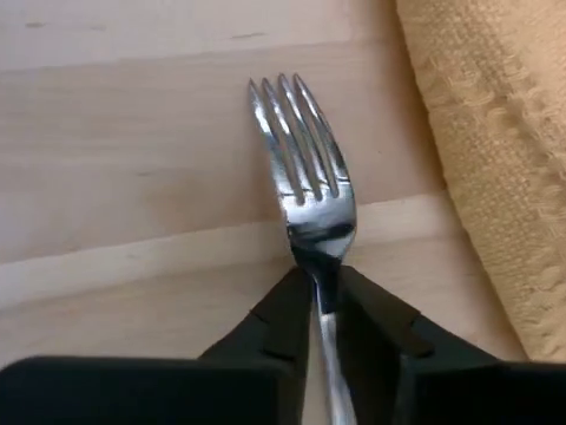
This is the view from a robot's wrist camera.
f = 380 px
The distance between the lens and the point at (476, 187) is 10.6cm.
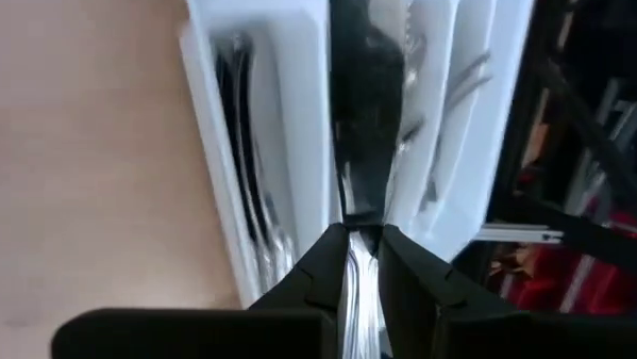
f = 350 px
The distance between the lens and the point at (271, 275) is 22.4cm.
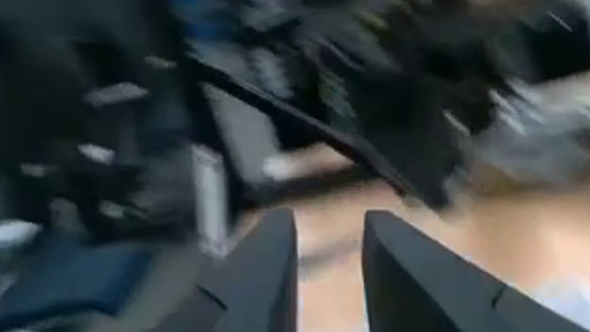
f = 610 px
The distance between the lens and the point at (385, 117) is 37.9cm.
